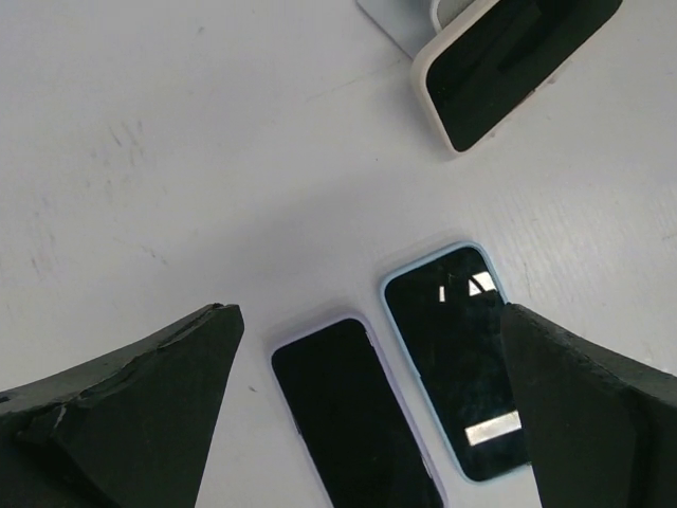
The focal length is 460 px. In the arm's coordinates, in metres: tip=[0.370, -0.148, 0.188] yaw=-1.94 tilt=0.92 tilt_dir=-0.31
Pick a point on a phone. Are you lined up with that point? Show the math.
Phone: pixel (350, 418)
Where the gripper would land if it went straight down: (386, 295)
Gap right in the picture ~ -0.023 m
Gap up in the picture ~ -0.081 m
Picture right, in the arm's axes = (cos(yaw), sin(yaw)) = (cos(-1.94), sin(-1.94)) = (-0.361, -0.933)
Picture up, in the arm's axes = (-sin(yaw), cos(yaw)) = (0.933, -0.361)
Move = gap right * picture right + gap up * picture up = -0.023 * (-0.361, -0.933) + (-0.081) * (0.933, -0.361) = (-0.067, 0.051) m
New position = tip + move = (0.370, -0.148) + (-0.067, 0.051) = (0.303, -0.097) m
Distance to move = sqrt((-0.067)**2 + 0.051**2) = 0.084 m
Lined up (within 0.02 m)? 0.084 >= 0.02, so no
